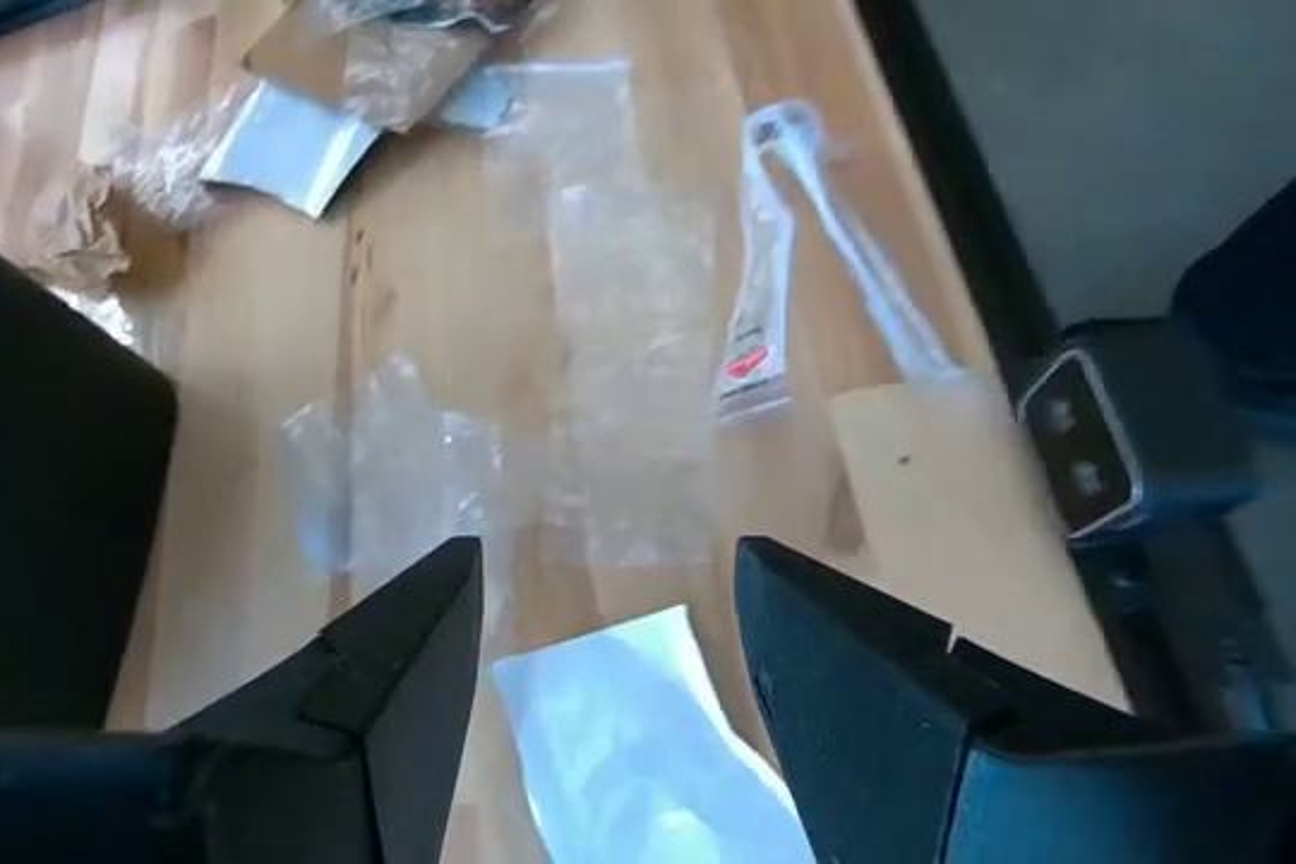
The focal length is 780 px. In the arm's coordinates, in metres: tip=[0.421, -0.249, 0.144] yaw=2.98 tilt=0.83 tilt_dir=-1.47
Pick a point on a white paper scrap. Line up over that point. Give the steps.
White paper scrap: at (637, 723)
Going straight down, the gripper lands at: (703, 698)
Offset right in the picture ≈ -0.020 m
Offset up in the picture ≈ -0.006 m
Picture right, in the arm's axes = (cos(yaw), sin(yaw)) = (cos(2.98), sin(2.98)) = (-0.987, 0.161)
Picture up, in the arm's axes = (-sin(yaw), cos(yaw)) = (-0.161, -0.987)
Move = offset right × picture right + offset up × picture up = -0.020 × (-0.987, 0.161) + (-0.006) × (-0.161, -0.987) = (0.021, 0.003) m
Target = tip + move = (0.421, -0.249) + (0.021, 0.003) = (0.442, -0.246) m
Length of the move = √(0.021² + 0.003²) = 0.021 m
Lined up before the move (within 0.02 m)? 0.021 ≥ 0.02, so no
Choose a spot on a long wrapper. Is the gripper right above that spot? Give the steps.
Long wrapper: at (769, 315)
Going straight down, the gripper lands at: (703, 698)
Offset right in the picture ≈ 0.037 m
Offset up in the picture ≈ 0.130 m
Picture right, in the arm's axes = (cos(yaw), sin(yaw)) = (cos(2.98), sin(2.98)) = (-0.987, 0.161)
Picture up, in the arm's axes = (-sin(yaw), cos(yaw)) = (-0.161, -0.987)
Move = offset right × picture right + offset up × picture up = 0.037 × (-0.987, 0.161) + 0.130 × (-0.161, -0.987) = (-0.057, -0.122) m
Target = tip + move = (0.421, -0.249) + (-0.057, -0.122) = (0.364, -0.371) m
Length of the move = √((-0.057)² + (-0.122)²) = 0.135 m
Lined up (within 0.02 m)? 0.135 ≥ 0.02, so no
